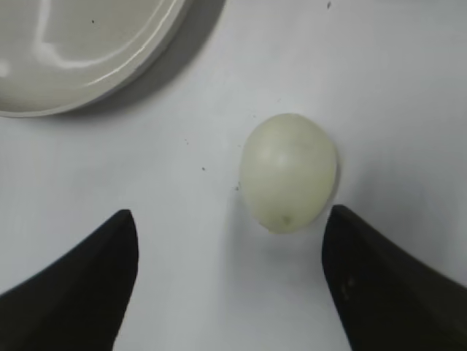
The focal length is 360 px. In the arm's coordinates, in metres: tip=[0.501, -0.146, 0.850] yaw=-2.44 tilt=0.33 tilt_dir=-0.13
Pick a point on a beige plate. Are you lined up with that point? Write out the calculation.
Beige plate: at (68, 51)
Going straight down, the gripper lands at: (259, 184)
Offset right in the image ≈ -0.110 m
Offset up in the image ≈ 0.071 m
Image right, in the arm's axes = (cos(yaw), sin(yaw)) = (cos(-2.44), sin(-2.44)) = (-0.764, -0.645)
Image up, in the arm's axes = (-sin(yaw), cos(yaw)) = (0.645, -0.764)
Move = offset right * image right + offset up * image up = -0.110 * (-0.764, -0.645) + 0.071 * (0.645, -0.764) = (0.130, 0.017) m
Target = tip + move = (0.501, -0.146) + (0.130, 0.017) = (0.631, -0.129) m
Distance to move = sqrt(0.130^2 + 0.017^2) = 0.131 m
Lined up (within 0.02 m)? 0.131 >= 0.02, so no
